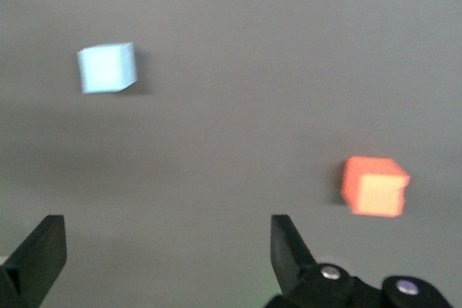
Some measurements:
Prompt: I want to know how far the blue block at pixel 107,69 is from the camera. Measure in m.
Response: 0.496

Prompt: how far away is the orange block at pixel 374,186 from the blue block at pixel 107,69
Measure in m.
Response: 0.410

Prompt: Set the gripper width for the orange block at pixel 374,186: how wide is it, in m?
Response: 0.089

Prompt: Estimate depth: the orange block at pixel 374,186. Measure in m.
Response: 0.489

